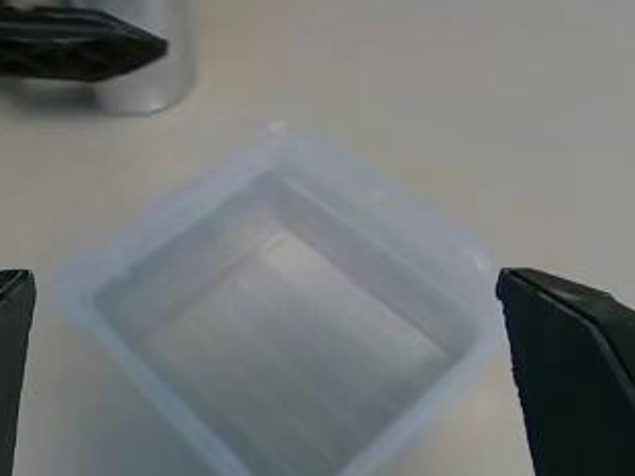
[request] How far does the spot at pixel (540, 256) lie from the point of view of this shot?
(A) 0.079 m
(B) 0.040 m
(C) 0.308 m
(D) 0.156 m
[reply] C
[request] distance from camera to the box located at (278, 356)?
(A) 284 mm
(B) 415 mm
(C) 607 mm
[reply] A
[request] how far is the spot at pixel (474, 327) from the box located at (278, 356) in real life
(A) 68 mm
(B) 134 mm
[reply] A
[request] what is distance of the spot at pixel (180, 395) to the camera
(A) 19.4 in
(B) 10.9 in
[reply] B
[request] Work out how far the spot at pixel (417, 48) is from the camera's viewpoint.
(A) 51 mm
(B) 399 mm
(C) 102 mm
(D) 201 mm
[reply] B
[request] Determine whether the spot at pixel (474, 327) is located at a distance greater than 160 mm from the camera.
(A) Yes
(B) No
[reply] A
